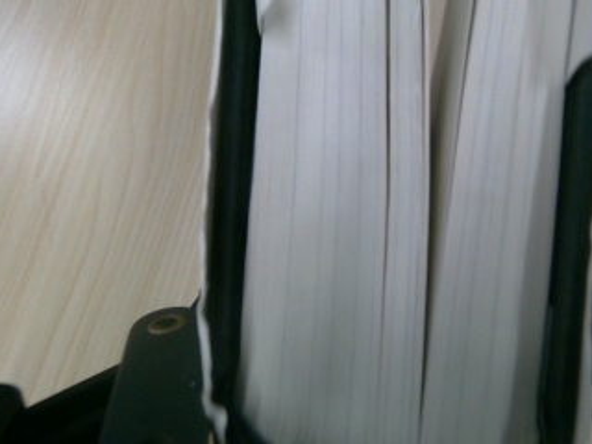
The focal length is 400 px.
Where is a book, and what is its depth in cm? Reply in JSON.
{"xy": [400, 224], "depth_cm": 6.0}
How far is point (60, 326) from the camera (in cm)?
26.3
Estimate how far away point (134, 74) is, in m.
0.296
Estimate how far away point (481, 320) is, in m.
0.061
